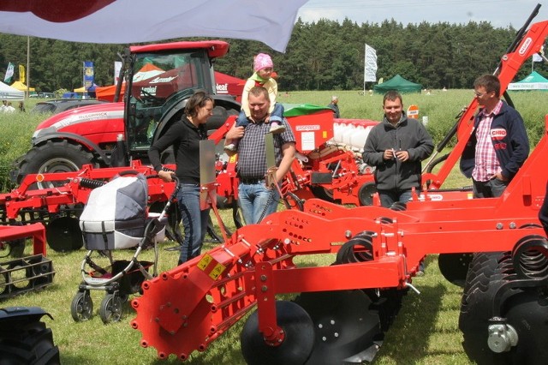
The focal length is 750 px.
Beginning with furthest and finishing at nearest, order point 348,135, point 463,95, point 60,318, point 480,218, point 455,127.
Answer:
point 463,95
point 348,135
point 455,127
point 60,318
point 480,218

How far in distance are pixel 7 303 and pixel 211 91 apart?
569cm

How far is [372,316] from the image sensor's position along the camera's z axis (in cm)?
474

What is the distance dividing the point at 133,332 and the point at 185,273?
1.44m

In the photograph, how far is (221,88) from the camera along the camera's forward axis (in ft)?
77.7

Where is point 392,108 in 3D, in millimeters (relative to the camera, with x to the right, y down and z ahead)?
(1032, -644, 6508)

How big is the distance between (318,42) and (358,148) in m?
38.7

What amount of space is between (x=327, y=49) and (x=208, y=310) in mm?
51016

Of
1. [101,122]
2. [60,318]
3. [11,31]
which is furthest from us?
[101,122]

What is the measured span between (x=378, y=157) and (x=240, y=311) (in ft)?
7.43

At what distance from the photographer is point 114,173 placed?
9.66 meters

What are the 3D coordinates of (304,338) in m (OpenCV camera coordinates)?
(0.18, 0.91, 4.33)

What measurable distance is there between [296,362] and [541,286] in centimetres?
143

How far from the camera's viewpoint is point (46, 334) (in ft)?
12.1

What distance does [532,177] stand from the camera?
519cm

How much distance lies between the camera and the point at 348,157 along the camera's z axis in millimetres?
12102

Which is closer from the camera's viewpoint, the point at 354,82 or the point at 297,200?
the point at 297,200

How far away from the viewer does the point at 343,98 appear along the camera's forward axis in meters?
38.0

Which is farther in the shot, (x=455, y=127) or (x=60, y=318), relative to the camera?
(x=455, y=127)

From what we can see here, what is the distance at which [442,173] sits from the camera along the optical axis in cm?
943

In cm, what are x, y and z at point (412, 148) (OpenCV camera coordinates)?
(120, -29, 652)

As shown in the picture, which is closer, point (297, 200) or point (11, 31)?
point (11, 31)

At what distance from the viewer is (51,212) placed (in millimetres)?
9109
